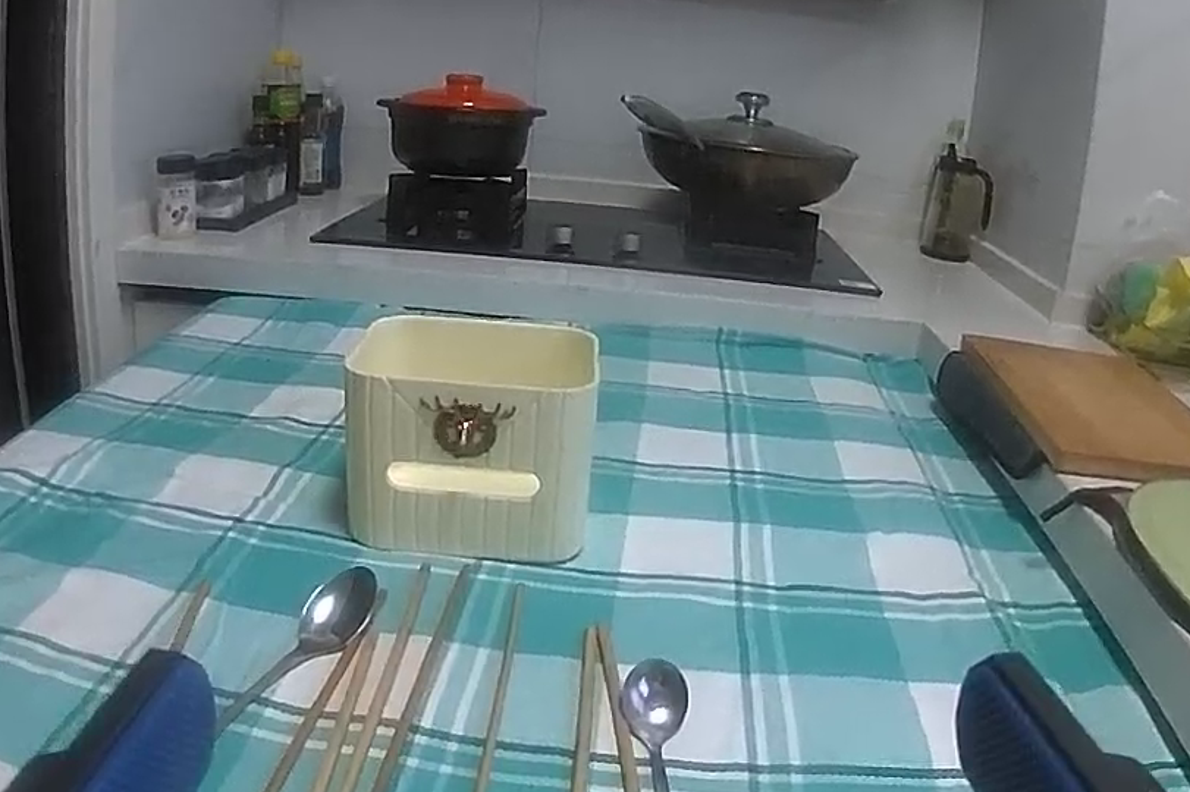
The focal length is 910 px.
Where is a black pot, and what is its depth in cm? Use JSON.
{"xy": [462, 125], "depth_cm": 120.7}
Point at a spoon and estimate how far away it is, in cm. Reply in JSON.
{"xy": [658, 688], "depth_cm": 44.6}
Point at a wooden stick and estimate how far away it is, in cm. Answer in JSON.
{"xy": [520, 588], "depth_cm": 55.4}
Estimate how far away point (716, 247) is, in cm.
124.5
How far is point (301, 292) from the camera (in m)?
1.058
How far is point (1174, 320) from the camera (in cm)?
87.2
